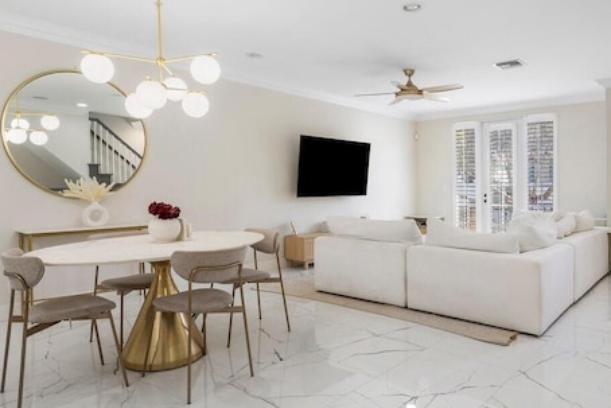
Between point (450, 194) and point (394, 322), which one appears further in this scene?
point (450, 194)

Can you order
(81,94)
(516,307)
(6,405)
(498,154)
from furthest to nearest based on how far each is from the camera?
(498,154), (81,94), (516,307), (6,405)

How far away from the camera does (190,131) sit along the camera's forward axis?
16.7 feet

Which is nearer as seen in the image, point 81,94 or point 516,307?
point 516,307

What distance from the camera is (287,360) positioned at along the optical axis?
2.90 meters

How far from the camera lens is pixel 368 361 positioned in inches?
111

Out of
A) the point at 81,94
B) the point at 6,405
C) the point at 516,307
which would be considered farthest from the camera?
the point at 81,94

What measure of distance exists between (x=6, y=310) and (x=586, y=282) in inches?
214

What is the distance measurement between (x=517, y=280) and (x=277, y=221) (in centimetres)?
358

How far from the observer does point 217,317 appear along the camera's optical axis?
3.96 meters

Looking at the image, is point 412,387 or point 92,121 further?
point 92,121

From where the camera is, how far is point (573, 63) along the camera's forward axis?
492 cm

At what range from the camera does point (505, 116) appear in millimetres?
7534

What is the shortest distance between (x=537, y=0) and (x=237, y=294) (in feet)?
13.2

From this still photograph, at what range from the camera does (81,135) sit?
4.30 meters

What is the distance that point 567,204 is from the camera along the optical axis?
6.86m

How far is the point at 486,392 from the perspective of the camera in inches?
91.8

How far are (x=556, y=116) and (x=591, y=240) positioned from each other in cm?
329

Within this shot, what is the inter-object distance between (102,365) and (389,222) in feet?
8.46

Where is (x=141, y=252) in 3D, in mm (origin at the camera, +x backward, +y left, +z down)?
(-2621, 948, 284)

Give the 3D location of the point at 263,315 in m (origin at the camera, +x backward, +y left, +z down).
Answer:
(-3.94, 0.37, 1.00)

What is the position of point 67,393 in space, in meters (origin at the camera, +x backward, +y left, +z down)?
(-2.56, 1.33, 1.07)

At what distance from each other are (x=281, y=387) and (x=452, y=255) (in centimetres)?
183
